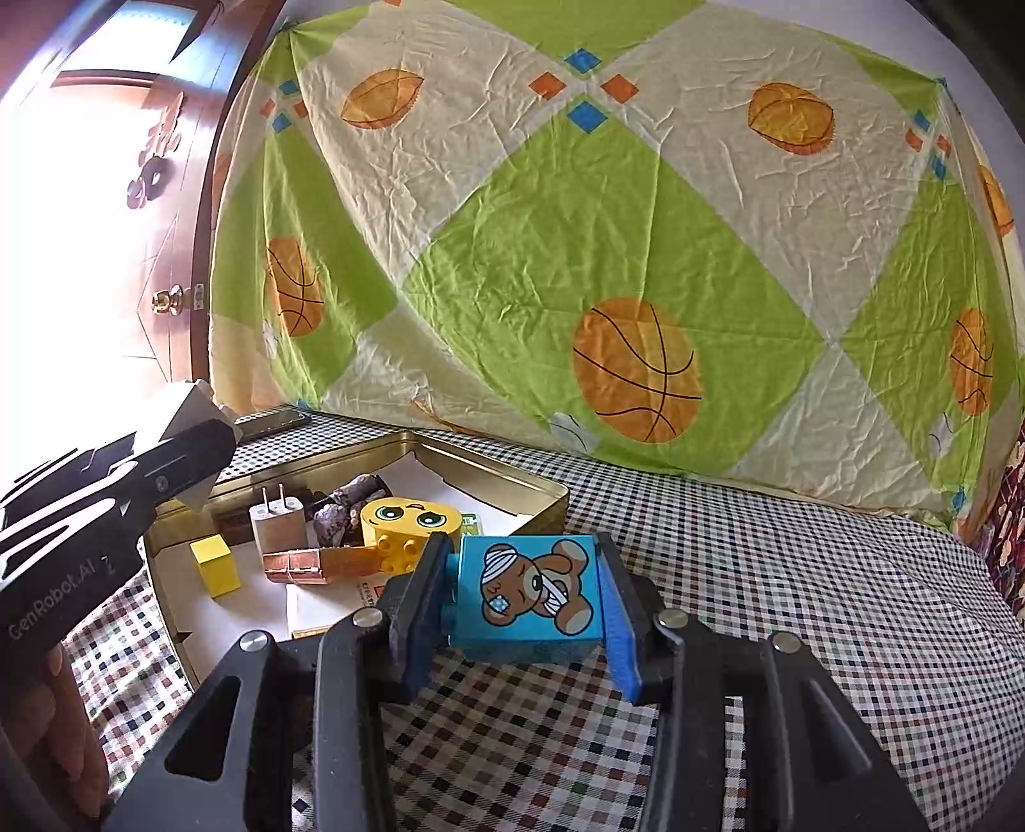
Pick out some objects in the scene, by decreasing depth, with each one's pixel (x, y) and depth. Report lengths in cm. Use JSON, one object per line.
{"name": "black smartphone", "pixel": [253, 427], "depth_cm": 47.6}
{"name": "gold metal tray", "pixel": [508, 488], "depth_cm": 34.1}
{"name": "dark crumpled wrapper", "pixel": [337, 523], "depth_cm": 22.7}
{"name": "yellow toy block with eyes", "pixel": [400, 528], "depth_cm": 20.9}
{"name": "yellow cube", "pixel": [217, 568], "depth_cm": 18.3}

